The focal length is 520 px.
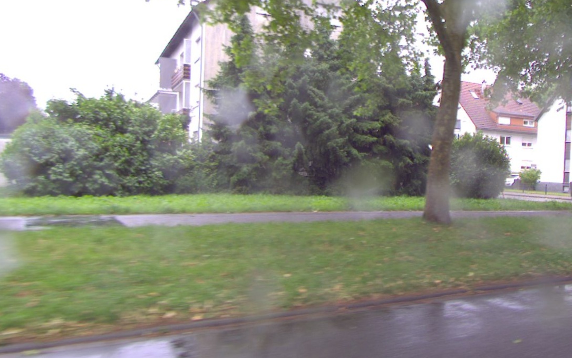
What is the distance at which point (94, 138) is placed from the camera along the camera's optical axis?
21638mm

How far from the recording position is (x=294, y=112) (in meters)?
27.0

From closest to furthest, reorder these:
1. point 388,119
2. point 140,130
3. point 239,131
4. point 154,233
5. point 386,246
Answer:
point 386,246
point 154,233
point 140,130
point 239,131
point 388,119

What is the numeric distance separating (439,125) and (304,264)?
5.86m

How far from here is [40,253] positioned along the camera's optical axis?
24.5 ft

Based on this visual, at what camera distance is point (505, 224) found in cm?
1170

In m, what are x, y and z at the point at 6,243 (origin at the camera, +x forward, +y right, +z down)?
(8.27, -4.16, 0.92)

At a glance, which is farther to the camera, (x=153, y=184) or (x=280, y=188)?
(x=280, y=188)

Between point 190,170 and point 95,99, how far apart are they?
5200 millimetres

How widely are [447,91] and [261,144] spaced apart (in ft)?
51.3

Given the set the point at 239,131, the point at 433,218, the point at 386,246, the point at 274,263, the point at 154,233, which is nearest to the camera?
the point at 274,263

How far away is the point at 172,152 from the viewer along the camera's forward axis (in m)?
26.3

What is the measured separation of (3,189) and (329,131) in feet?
47.1

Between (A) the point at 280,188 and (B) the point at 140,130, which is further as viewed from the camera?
(A) the point at 280,188

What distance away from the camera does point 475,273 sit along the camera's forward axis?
23.3 feet

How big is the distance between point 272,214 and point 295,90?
14034 millimetres

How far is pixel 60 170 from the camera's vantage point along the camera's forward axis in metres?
20.9

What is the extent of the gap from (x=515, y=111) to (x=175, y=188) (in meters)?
50.8

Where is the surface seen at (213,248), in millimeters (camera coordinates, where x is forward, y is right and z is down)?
(8154, -1095, 1025)

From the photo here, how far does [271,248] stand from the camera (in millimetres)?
8381

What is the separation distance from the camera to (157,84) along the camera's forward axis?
4065cm

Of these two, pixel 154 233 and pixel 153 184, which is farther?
pixel 153 184

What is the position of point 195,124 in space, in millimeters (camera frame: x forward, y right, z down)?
(32327, -5458, -3153)
